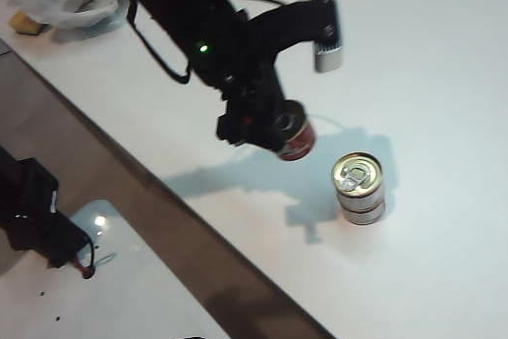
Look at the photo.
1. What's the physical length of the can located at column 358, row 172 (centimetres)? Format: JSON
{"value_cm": 8.3}
